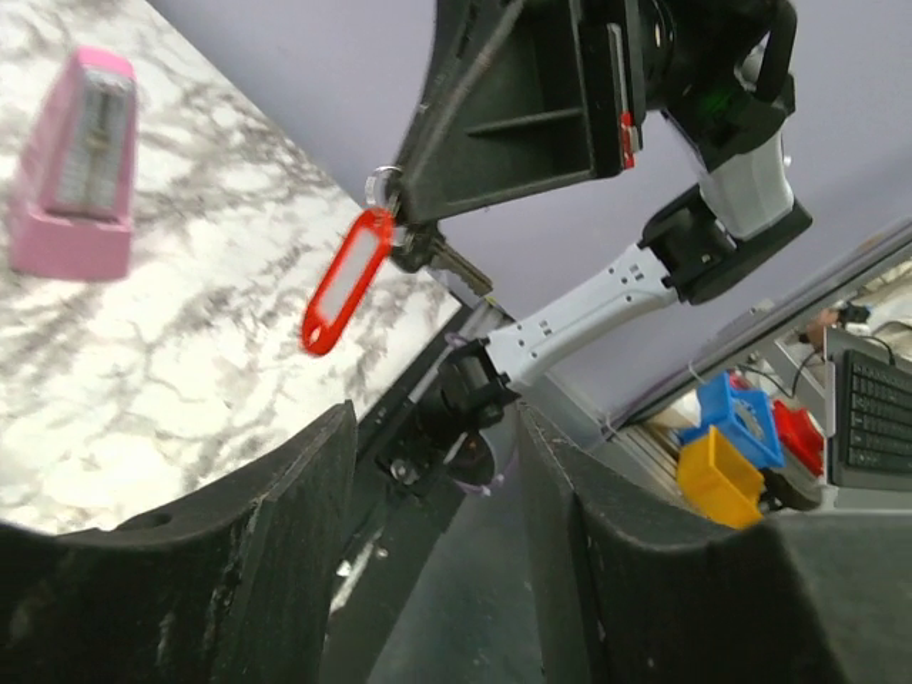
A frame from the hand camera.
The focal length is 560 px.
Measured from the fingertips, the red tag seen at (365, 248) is 5 centimeters away.
